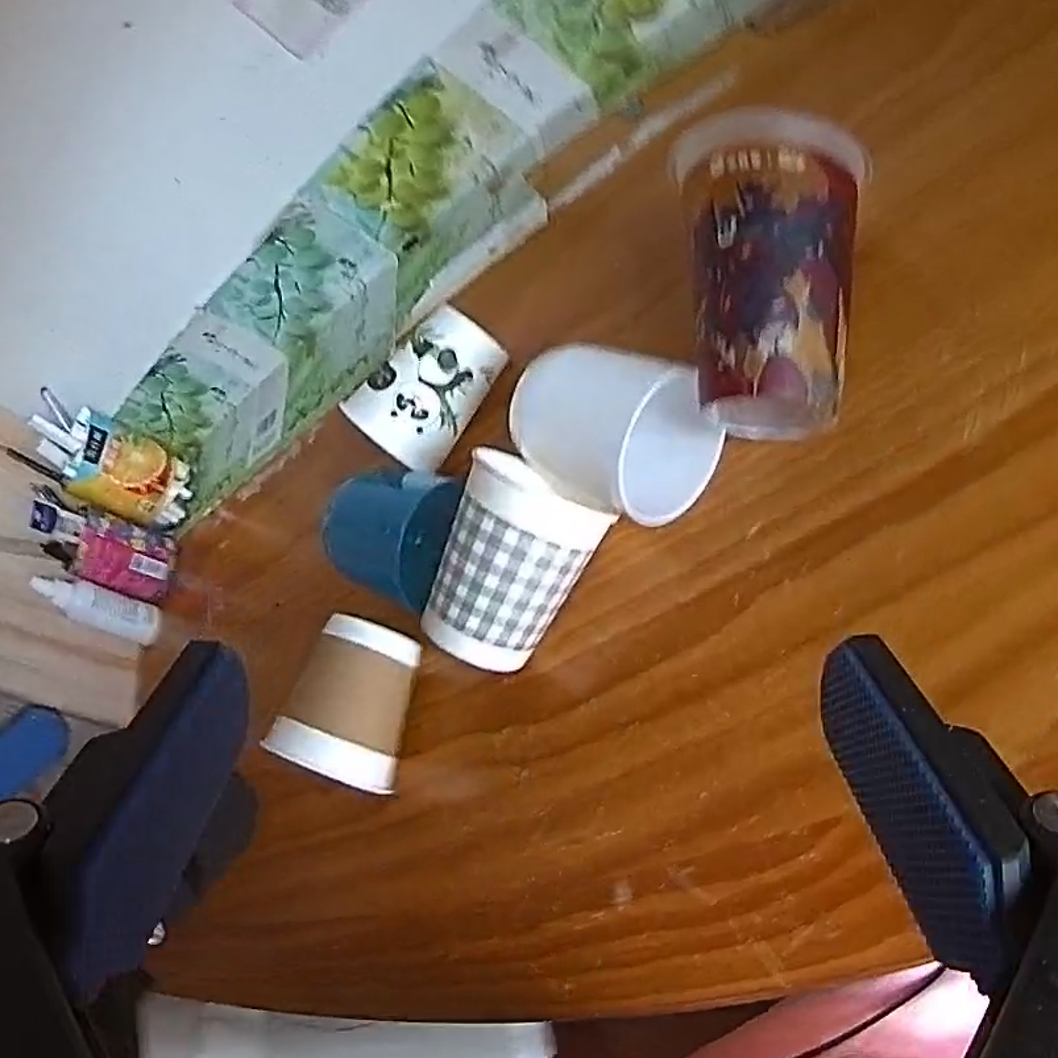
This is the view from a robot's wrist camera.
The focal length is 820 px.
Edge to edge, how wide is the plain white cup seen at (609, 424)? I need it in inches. ~2.5 in
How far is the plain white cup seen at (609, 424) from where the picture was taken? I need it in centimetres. ~32.3 cm
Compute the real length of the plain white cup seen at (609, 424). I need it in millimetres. ~97 mm
